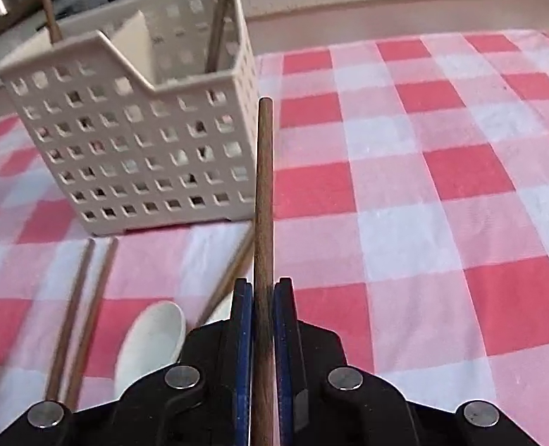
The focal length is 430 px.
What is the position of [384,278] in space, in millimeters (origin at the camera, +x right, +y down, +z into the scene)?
(62, 32, 240)

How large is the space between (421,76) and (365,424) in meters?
0.403

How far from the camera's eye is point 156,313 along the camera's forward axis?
22.4cm

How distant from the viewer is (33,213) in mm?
359

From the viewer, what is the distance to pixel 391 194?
0.288m

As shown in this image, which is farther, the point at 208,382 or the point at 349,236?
the point at 349,236

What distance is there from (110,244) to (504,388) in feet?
0.878

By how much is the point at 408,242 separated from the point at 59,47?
0.764 feet

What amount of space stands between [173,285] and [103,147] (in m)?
0.097

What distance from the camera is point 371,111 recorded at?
372 millimetres

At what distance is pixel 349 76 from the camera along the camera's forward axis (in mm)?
432

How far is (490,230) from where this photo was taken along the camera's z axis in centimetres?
24.7

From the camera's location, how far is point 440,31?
1.572ft

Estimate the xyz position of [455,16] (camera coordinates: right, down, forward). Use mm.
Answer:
(228, -251, 463)

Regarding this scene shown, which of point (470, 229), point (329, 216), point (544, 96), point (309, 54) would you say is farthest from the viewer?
point (309, 54)

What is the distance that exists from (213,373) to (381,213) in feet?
0.702

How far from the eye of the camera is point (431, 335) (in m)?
0.207

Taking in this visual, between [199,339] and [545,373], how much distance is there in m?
0.176

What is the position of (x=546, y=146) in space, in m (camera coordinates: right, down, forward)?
(0.215, -0.056, 0.291)

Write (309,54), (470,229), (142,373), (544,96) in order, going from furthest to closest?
(309,54) > (544,96) > (470,229) > (142,373)

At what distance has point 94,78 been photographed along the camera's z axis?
22.1 cm

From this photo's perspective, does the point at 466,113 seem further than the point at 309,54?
No

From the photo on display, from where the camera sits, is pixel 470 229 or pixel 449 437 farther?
pixel 470 229
